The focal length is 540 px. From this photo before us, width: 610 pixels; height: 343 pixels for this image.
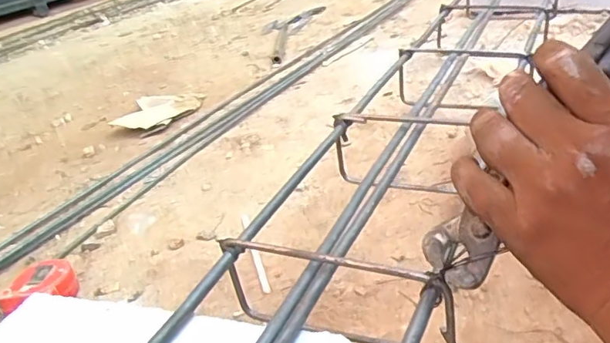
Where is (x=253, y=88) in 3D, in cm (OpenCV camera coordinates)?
(-12.7, -20.5, 133.0)

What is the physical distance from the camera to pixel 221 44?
75.46 inches

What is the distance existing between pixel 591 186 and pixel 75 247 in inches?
29.47

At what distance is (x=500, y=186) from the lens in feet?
0.807

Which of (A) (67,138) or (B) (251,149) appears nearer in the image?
(B) (251,149)

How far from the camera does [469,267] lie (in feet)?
0.858

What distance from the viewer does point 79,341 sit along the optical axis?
0.306 metres

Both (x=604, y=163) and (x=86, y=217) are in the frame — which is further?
(x=86, y=217)

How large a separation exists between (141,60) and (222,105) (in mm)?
744

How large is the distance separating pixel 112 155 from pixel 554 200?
100.9cm

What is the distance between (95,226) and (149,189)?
121 millimetres

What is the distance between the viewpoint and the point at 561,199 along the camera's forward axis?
0.234m

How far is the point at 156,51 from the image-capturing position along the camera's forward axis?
1.956 metres

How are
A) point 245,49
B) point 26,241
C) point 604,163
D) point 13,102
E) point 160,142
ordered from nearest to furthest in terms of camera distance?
point 604,163 → point 26,241 → point 160,142 → point 13,102 → point 245,49

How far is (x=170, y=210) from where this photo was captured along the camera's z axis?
851 millimetres

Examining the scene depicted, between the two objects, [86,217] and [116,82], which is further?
[116,82]

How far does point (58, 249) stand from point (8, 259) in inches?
2.90

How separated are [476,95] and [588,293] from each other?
0.918 metres

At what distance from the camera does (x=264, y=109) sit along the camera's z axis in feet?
3.924

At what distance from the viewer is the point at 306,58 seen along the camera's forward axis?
1.519m

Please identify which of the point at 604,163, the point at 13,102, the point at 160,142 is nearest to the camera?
the point at 604,163

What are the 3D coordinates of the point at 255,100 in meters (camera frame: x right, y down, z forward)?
(-0.114, -0.164, 1.245)

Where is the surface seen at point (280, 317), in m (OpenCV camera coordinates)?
(-0.013, 0.076, 0.279)
